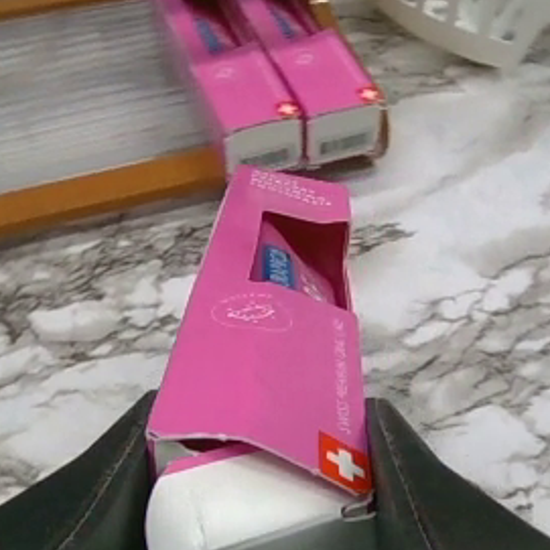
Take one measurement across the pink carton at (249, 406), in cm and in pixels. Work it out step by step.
Actual span ≈ 3.4 cm
Opposite edges: (155, 406), (362, 406)
Span in the image = 362 - 155 = 207 px
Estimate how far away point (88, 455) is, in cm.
11.1
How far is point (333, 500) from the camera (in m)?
0.114
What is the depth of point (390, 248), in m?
0.390
